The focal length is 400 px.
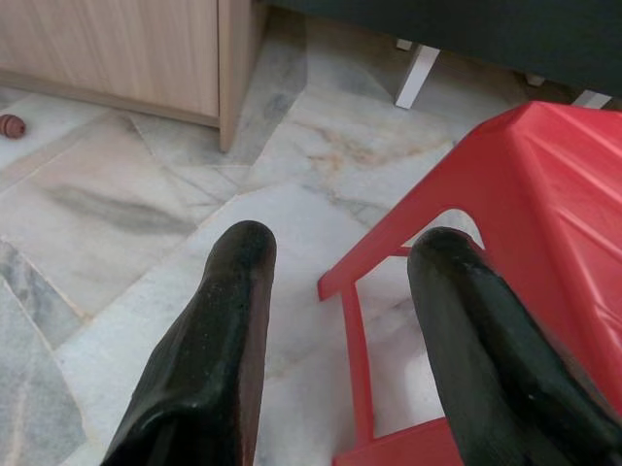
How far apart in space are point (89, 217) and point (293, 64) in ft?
1.914

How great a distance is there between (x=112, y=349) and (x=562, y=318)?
22.40 inches

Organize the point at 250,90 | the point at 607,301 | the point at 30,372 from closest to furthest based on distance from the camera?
the point at 607,301, the point at 30,372, the point at 250,90

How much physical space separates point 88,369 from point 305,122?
0.616m

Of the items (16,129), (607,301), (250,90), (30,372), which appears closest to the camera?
(607,301)

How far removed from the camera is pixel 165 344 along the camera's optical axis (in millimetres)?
64

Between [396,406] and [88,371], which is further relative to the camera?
[396,406]

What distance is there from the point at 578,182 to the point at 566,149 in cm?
3.2

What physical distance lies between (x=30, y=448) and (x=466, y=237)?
625mm

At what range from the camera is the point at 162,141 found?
0.770 m

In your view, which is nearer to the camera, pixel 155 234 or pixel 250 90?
pixel 155 234

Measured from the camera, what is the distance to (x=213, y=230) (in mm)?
699

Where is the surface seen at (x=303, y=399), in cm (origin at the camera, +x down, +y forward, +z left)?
(24.7, 59.1, 1.6)

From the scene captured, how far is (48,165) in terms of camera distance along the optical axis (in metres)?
0.696

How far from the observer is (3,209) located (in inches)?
25.22

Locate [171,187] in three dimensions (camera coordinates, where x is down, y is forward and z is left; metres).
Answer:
(-0.086, 0.723, 0.262)

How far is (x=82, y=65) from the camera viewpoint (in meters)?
0.640

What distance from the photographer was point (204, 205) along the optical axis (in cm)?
71.9

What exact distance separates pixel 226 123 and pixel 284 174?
0.479ft

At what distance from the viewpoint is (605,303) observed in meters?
0.228

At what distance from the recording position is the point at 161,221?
2.255 ft

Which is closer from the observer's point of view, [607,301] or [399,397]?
[607,301]

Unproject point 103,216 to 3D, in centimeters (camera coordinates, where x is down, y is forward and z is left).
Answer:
(-3.2, 67.0, 35.9)
